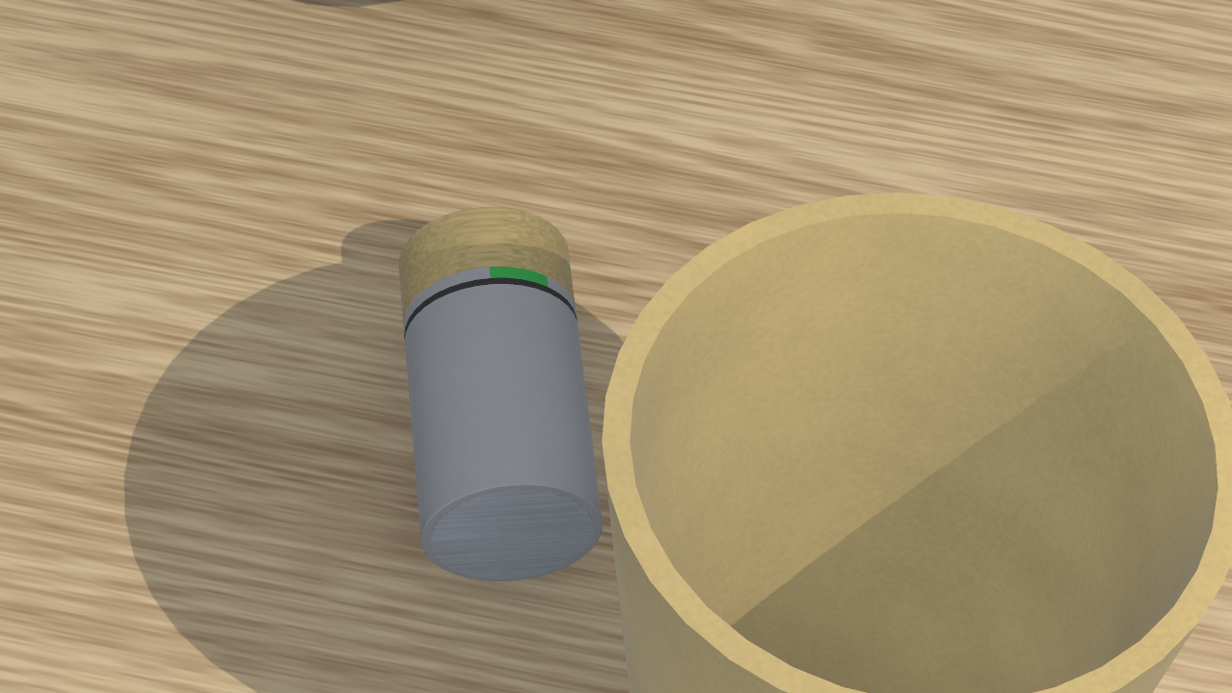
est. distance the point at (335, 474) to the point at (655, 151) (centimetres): 8.1
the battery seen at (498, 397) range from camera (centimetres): 40.3
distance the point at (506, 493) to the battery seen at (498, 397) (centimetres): 1.5
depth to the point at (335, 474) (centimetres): 42.5
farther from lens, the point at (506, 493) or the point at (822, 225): point at (506, 493)
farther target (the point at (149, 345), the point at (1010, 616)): point at (149, 345)
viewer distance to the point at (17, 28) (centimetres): 47.4
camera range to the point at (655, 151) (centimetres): 46.5
